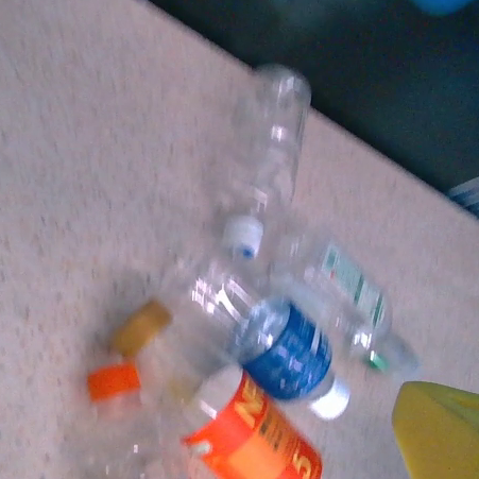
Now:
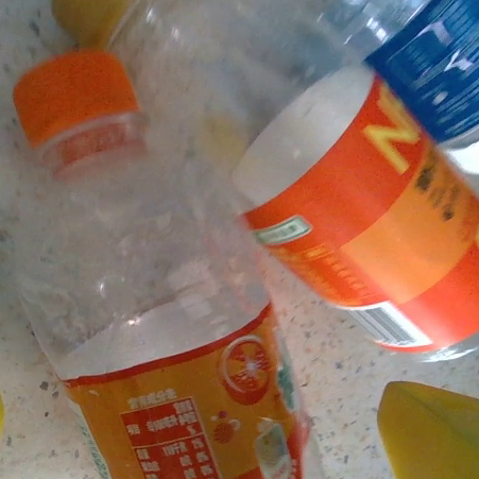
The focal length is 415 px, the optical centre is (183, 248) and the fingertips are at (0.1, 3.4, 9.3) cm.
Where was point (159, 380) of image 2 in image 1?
out of view
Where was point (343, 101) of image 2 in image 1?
[227, 388]
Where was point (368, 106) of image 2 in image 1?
[238, 391]
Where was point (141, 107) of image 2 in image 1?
[141, 384]
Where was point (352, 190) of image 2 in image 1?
[229, 432]
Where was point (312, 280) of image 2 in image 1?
[218, 475]
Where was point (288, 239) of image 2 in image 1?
[203, 452]
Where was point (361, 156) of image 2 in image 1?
[233, 416]
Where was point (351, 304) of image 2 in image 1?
out of view
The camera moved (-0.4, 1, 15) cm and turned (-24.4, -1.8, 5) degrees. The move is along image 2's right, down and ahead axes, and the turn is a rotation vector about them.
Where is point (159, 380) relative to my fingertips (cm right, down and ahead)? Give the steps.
Match in image 1: out of view, so can't triangulate
Depth by eye ≈ 8.4 cm
Right of the camera = (x − centre x) × depth ÷ focal length = (159 − 183) × 8.4 ÷ 415 = -0.5 cm
Down from the camera = (y − centre y) × depth ÷ focal length = (380 − 248) × 8.4 ÷ 415 = 2.7 cm
Offset = (right, down, depth) − fingertips = (-0.5, 2.7, 8.4) − (0.1, 3.4, 9.3) = (-0.6, -0.7, -0.9) cm
Between the fingers? maybe
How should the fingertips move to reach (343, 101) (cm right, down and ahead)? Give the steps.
Match in image 1: (227, 388)
Lens distortion: small
Corrected for the turn = (227, 388) rotated by (24.4, 1.8, -5) degrees = (242, 202)
Parallax in x = 242 − 343 = -101 px
Pixels from centre = 242 − 183 = 59 px
Depth = (focal length × move right − pixels from centre × move ahead) ÷ parallax = (415 × (-0.4) − 59 × 15) ÷ (-101) = (-166 − 885) ÷ (-101) = -1051 ÷ (-101) = 10.4 cm
Right of the camera = (x − centre x) × depth ÷ focal length = (343 − 183) × 10.4 ÷ 415 = 4.0 cm
Down from the camera = (y − centre y) × depth ÷ focal length = (101 − 248) × 10.4 ÷ 415 = -3.7 cm
Offset = (right, down, depth) − fingertips = (4.0, -3.7, 10.4) − (0.1, 3.4, 9.3) = (3.9, -7.1, 1.1) cm
Between the fingers? no
